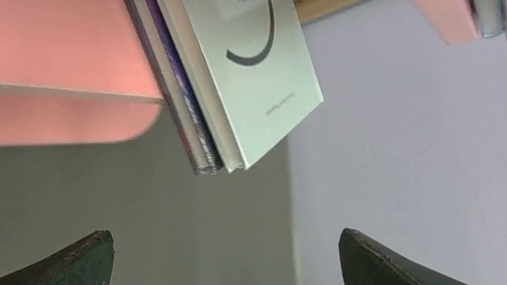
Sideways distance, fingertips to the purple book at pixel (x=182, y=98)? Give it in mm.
27 millimeters to the left
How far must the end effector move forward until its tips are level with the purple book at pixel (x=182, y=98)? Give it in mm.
roughly 122 millimeters
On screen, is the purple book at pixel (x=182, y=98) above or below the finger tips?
above
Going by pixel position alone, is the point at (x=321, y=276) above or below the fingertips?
below
